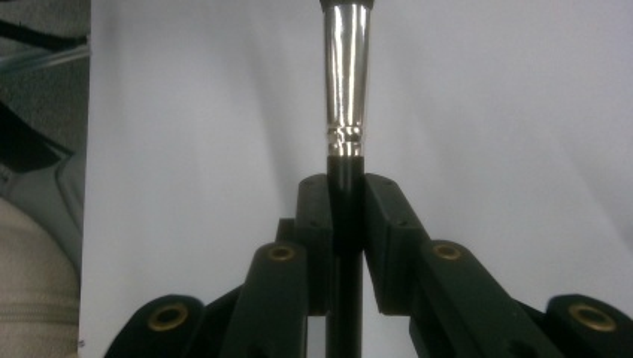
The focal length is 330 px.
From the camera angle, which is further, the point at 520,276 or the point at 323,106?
the point at 323,106

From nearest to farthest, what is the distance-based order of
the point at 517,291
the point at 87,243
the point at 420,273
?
1. the point at 420,273
2. the point at 517,291
3. the point at 87,243

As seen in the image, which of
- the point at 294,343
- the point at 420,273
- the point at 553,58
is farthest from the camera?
the point at 553,58

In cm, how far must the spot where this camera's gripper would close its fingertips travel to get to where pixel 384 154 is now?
8.6

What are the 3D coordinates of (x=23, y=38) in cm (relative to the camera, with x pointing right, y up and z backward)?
(-102.5, 49.3, -113.0)

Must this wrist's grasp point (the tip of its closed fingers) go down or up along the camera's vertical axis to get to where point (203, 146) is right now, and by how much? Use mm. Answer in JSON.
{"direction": "up", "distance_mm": 26}

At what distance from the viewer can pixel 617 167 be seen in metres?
0.18

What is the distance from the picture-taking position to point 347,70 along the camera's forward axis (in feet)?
0.28

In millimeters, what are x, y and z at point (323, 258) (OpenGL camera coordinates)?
(2, -18, -71)

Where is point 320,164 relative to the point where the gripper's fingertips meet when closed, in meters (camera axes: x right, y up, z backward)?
(-0.006, 0.015, -0.077)

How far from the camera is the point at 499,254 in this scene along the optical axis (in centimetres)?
16.4

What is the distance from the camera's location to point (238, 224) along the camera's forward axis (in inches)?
7.00

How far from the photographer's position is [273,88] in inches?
8.43

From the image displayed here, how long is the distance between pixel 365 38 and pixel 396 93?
0.13 m

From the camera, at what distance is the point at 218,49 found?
23.1cm

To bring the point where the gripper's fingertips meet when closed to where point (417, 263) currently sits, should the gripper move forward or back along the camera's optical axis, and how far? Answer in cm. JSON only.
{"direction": "back", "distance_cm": 4.4}

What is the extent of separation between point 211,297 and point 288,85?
13.6 cm

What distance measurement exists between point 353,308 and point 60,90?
1.43 metres

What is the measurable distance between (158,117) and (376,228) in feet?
0.60

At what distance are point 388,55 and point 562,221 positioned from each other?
0.465 ft

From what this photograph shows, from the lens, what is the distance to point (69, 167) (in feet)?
0.92

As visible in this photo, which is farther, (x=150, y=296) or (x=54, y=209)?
(x=54, y=209)

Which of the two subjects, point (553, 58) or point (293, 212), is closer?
point (293, 212)

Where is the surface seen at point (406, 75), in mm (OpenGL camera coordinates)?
(59, 68, -212)

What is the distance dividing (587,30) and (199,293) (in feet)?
0.97

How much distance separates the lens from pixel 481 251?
165 mm

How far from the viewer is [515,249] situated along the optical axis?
16.4 cm
